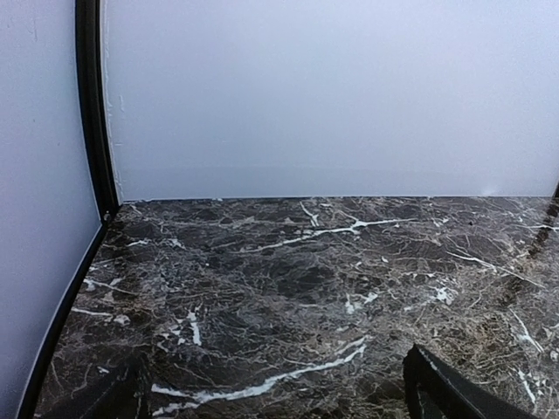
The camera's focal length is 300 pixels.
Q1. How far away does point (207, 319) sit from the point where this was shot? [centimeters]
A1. 25.7 cm

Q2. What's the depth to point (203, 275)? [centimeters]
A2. 30.9 cm

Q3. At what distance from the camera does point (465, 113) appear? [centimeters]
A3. 48.7 cm

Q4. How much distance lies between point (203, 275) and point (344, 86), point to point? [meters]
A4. 0.349 m

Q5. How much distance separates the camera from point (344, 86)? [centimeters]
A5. 43.8 cm

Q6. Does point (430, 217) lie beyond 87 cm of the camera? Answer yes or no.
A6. no

